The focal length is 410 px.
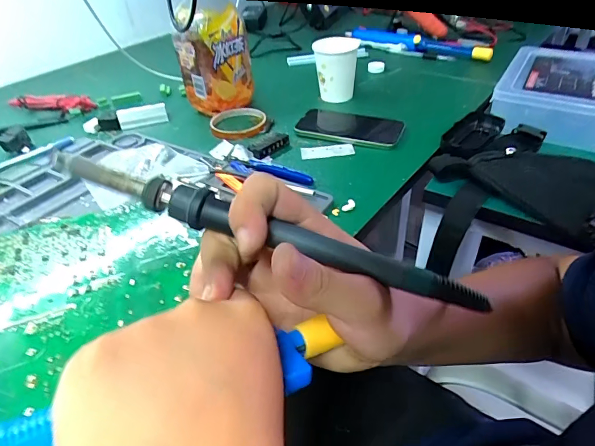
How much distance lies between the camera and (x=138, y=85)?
0.730m

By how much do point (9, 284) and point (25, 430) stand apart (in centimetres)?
22.1

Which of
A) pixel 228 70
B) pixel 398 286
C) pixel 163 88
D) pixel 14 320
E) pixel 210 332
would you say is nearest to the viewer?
pixel 210 332

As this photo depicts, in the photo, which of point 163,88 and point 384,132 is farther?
point 163,88

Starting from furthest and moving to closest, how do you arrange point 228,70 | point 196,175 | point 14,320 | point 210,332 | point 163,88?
point 163,88, point 228,70, point 196,175, point 14,320, point 210,332

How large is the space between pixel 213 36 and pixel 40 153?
28.7cm

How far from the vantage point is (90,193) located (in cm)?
49.3

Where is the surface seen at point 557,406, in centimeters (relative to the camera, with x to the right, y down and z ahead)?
(27.7, 19.6, 42.2)

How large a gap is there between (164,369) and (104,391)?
0.79 inches

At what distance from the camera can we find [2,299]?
0.318m

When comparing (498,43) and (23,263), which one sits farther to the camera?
(498,43)

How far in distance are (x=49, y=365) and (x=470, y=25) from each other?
112.0 centimetres

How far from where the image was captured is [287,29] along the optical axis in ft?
3.001

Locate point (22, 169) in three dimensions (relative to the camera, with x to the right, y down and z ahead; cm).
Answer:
(-35.2, -6.8, 54.5)

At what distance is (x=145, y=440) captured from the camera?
134 millimetres

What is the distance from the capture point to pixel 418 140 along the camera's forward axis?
0.569m

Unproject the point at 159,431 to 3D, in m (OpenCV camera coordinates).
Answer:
(-0.045, 0.068, 0.135)

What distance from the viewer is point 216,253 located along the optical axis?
205 mm

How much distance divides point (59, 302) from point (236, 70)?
1.416 feet

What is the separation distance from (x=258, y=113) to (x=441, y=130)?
0.281 m

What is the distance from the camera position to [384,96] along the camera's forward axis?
0.656 meters

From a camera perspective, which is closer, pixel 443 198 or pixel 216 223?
pixel 216 223

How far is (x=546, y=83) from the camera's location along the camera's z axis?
0.565 meters
